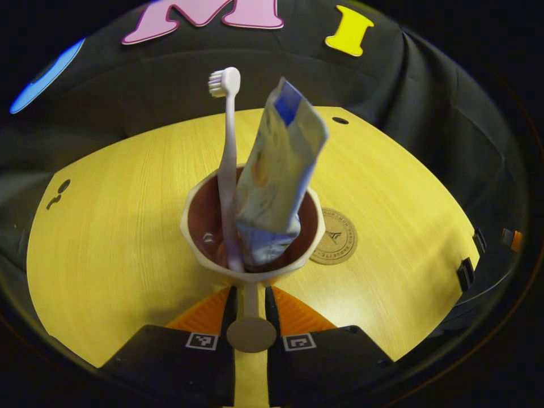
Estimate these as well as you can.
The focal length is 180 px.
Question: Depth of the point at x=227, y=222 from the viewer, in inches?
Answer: Around 4.4 inches.

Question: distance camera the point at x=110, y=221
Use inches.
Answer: 8.2 inches or so.

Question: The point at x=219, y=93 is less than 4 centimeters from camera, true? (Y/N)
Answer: N.

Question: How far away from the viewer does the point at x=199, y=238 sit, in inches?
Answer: Maybe 4.1 inches.

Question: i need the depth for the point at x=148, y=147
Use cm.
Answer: Looks like 33.5 centimeters.

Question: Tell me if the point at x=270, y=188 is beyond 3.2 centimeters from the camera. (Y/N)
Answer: Y.

